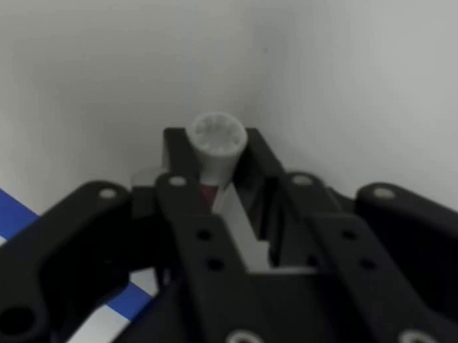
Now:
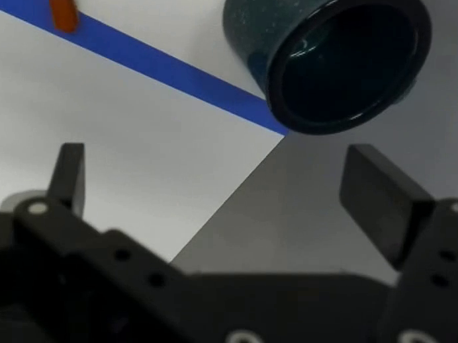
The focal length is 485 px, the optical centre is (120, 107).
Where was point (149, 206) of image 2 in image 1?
out of view
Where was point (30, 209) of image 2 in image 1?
on the gripper
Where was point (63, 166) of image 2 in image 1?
on the gripper
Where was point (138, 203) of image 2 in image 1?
out of view
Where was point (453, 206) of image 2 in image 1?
on the gripper
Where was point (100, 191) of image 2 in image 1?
out of view
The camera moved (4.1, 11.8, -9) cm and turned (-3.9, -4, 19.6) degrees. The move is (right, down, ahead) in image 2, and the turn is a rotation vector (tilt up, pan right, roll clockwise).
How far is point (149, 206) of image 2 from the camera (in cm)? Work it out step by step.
Match in image 1: out of view, so can't triangulate
Depth ≈ 46.4 cm
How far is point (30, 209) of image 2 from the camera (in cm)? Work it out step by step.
Match in image 1: it moves with the camera, so can't triangulate
Depth ≈ 11.4 cm
